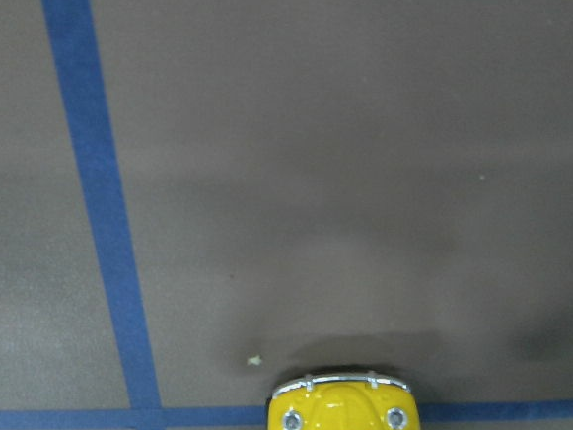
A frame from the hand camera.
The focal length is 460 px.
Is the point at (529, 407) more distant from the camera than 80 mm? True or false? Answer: True.
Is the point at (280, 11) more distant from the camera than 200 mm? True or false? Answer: False.
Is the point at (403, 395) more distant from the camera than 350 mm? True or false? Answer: False.
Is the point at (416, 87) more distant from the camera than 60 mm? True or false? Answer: True.
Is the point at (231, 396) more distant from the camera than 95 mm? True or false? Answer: True.
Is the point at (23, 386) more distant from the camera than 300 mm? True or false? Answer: False.
